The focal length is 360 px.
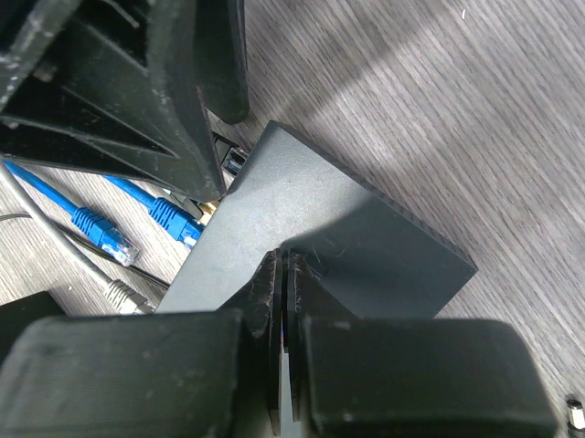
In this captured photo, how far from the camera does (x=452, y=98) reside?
0.475ft

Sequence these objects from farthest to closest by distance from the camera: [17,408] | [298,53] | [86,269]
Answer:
[86,269] > [298,53] > [17,408]

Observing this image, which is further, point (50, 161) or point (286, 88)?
point (286, 88)

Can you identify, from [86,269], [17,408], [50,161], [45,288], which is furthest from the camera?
[45,288]

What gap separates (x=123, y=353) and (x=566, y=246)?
0.165m

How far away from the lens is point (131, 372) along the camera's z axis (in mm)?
31

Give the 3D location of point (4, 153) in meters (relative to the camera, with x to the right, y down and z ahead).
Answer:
(-0.081, -0.018, 0.099)

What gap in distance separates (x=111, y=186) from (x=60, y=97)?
0.404 feet

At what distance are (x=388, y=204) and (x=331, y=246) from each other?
0.028 metres

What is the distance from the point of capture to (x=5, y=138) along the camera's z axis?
10.0 cm

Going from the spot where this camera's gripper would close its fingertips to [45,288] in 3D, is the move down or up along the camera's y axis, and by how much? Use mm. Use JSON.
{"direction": "down", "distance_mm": 29}

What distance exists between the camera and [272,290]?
0.099 m

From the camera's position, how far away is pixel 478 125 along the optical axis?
0.144 metres

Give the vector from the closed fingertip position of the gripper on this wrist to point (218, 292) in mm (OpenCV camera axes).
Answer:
(-32, 16, 16)

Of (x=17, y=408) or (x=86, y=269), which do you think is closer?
(x=17, y=408)

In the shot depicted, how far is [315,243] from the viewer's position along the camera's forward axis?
14.7 centimetres

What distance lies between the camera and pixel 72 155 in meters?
0.113

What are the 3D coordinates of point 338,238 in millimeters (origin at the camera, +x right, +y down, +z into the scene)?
(18, 8, 144)

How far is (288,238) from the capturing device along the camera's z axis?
150 millimetres

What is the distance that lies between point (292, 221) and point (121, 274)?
0.128 meters

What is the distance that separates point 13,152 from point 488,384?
0.124 metres

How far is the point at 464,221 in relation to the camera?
151mm

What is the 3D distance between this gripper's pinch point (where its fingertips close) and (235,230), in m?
0.027

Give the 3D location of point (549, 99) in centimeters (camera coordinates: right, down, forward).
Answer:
(9.7, -4.5, 13.5)

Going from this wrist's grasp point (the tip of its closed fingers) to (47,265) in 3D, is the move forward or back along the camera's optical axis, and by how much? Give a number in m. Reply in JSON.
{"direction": "forward", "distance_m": 0.085}

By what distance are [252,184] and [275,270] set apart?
0.048m

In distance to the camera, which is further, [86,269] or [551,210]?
[86,269]
